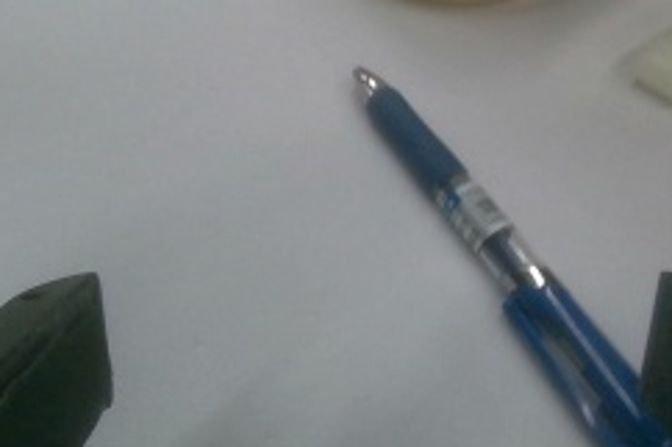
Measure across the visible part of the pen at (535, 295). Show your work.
Physical size ≈ 1.3 cm
Edge pixels: (508, 315), (556, 281)
Apparent size = √((556 - 508)² + (315 - 281)²) = 59 px
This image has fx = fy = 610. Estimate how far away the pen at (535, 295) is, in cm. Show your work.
Distance = focal length × physical size / apparent size = 610 × 1.3 / 59 = 13.4 cm
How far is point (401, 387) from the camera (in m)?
0.14
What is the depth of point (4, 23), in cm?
21.1
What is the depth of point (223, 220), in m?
0.16
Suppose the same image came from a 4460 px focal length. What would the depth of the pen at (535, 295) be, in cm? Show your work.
Distance = focal length × physical size / apparent size = 4460 × 1.3 / 59 = 98.3 cm
